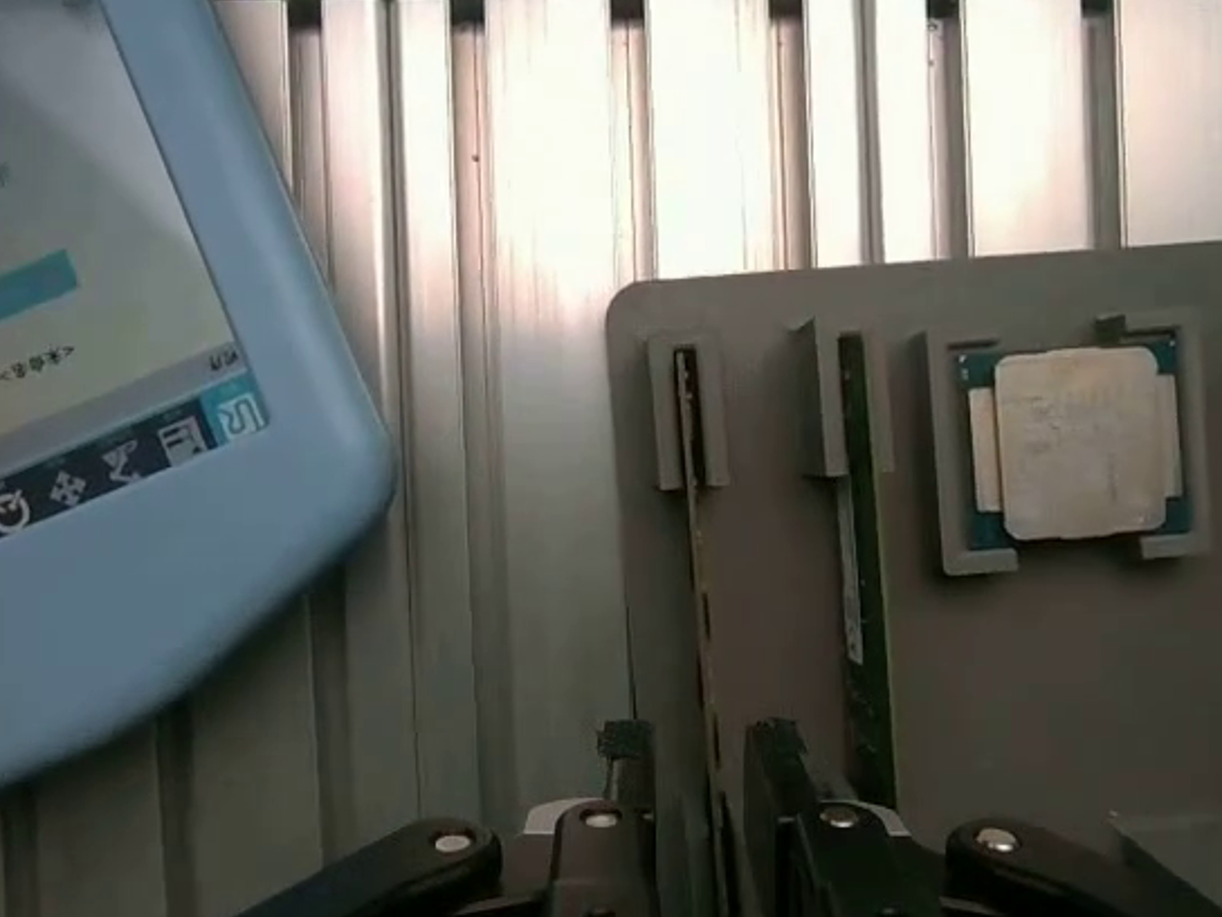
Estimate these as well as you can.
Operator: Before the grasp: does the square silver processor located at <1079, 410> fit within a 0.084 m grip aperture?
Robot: Yes
